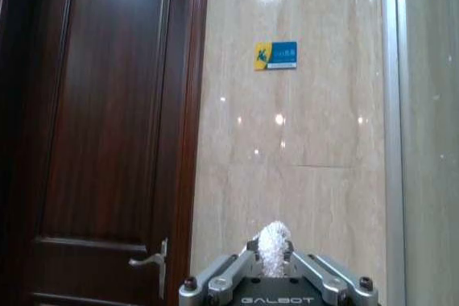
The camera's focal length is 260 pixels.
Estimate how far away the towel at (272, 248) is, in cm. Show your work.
Physical size ≈ 2.1 cm
Endpoints: (257, 247), (285, 249)
Size in the image = √((285 - 257)² + (249 - 247)²) = 28 px
Depth = focal length · physical size / size in the image = 260 · 2.1 / 28 = 19.5 cm
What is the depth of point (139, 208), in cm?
87.0
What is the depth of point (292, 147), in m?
0.722
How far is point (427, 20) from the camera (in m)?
0.713
